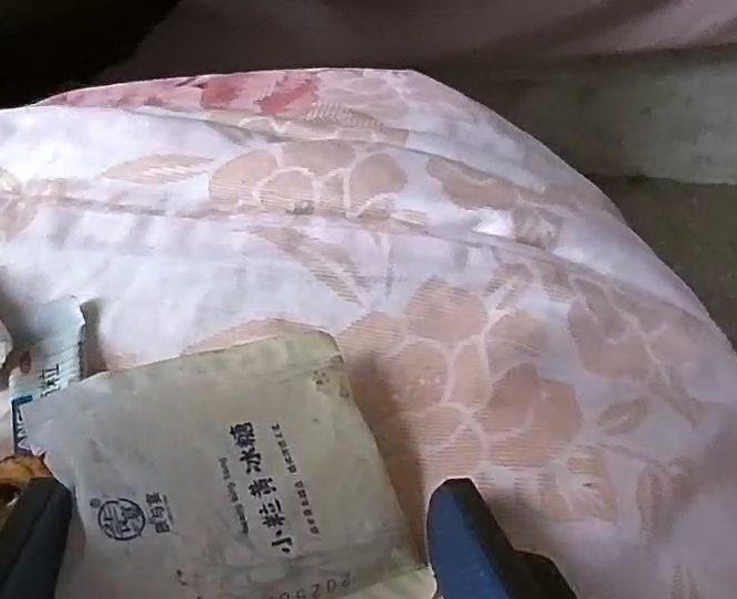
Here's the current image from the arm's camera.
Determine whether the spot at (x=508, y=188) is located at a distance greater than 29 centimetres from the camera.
no
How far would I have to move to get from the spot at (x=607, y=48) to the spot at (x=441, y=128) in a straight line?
80 centimetres
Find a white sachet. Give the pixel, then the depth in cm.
(x=237, y=512), 12 centimetres
